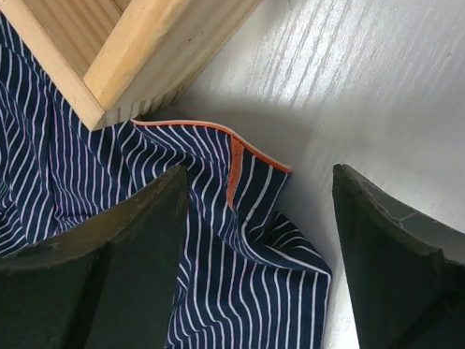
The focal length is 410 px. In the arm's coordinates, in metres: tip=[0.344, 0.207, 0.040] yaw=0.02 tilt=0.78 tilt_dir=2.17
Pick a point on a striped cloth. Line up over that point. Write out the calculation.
Striped cloth: at (37, 173)
Where the gripper would land: (259, 170)
Gap right in the picture ≈ -0.191 m
Gap up in the picture ≈ -0.049 m
Picture right, in the arm's axes = (cos(yaw), sin(yaw)) = (cos(0.02), sin(0.02)) = (1.000, 0.020)
Picture up, in the arm's axes = (-sin(yaw), cos(yaw)) = (-0.020, 1.000)
Move = gap right * picture right + gap up * picture up = -0.191 * (1.000, 0.020) + (-0.049) * (-0.020, 1.000) = (-0.190, -0.053) m
New position = tip + move = (0.344, 0.207) + (-0.190, -0.053) = (0.154, 0.154) m
Distance to move = sqrt((-0.190)^2 + (-0.053)^2) = 0.197 m
Already lined up (within 0.02 m)? 0.197 >= 0.02, so no
